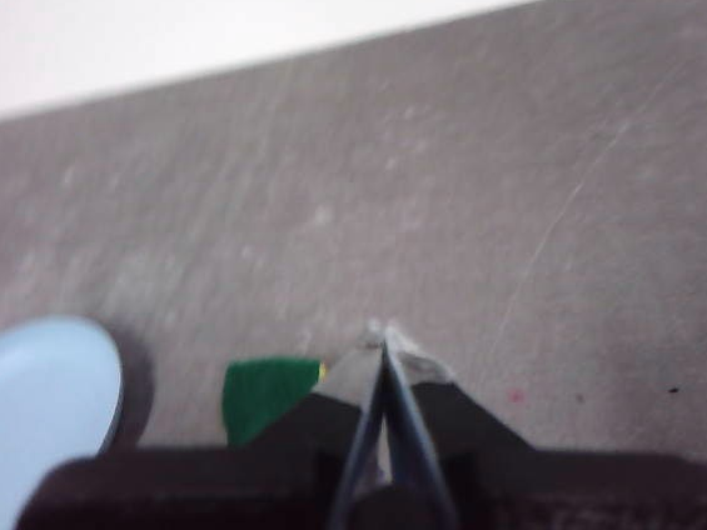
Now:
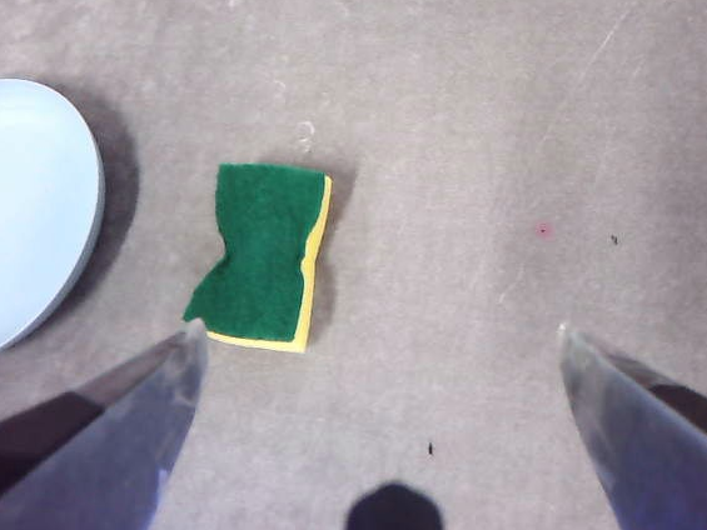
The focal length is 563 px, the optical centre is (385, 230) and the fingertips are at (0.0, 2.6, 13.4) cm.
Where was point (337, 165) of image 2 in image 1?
[331, 361]
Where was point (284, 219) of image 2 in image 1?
[283, 402]
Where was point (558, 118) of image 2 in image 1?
[513, 305]
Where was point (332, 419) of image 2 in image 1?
out of view
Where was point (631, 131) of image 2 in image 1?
[574, 308]
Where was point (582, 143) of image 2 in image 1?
[537, 321]
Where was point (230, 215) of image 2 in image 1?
[235, 406]
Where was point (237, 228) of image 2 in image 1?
[240, 416]
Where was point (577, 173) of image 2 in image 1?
[537, 345]
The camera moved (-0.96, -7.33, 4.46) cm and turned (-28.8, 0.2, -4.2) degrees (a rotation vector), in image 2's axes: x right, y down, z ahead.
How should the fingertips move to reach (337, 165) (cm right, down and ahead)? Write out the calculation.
Same point in image 1: (331, 361)
Lens distortion: small
Corrected for the turn = (331, 361) rotated by (28.8, -0.2, 4.2) degrees = (329, 67)
Disparity in y = 67 - 165 = -98 px
Pixels from centre = 67 - 230 = -163 px
Depth = (focal length * move down - pixels from centre * move ahead) / disparity = (563 * (-7.33) - (-163) * 4.46) / (-98) = (-4126.79 - (-726.98)) / (-98) = -3399.81 / (-98) = 34.7 cm
Right of the camera = (x - centre x) * depth / focal length = (337 - 385) * 34.7 / 563 = -3.0 cm
Down from the camera = (y - centre y) * depth / focal length = (165 - 230) * 34.7 / 563 = -4.0 cm
Offset = (right, down, depth) - fingertips = (-3.0, -4.0, 34.7) - (0.0, 2.6, 13.4) = (-3.0, -6.6, 21.3) cm
Between the fingers? no
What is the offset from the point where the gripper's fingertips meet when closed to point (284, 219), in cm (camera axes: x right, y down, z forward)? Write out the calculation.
Same point in image 1: (283, 402)
Lens distortion: small
Corrected for the turn = (283, 402) rotated by (28.8, -0.2, 4.2) degrees = (281, 105)
Disparity in y = 105 - 219 = -114 px
Pixels from centre = 105 - 230 = -125 px
Depth = (focal length * move down - pixels from centre * move ahead) / disparity = (563 * (-7.33) - (-125) * 4.46) / (-114) = (-4126.79 - (-557.5)) / (-114) = -3569.29 / (-114) = 31.3 cm
Right of the camera = (x - centre x) * depth / focal length = (284 - 385) * 31.3 / 563 = -5.6 cm
Down from the camera = (y - centre y) * depth / focal length = (219 - 230) * 31.3 / 563 = -0.6 cm
Offset = (right, down, depth) - fingertips = (-5.6, -0.6, 31.3) - (0.0, 2.6, 13.4) = (-5.6, -3.2, 17.9) cm
Between the fingers? no
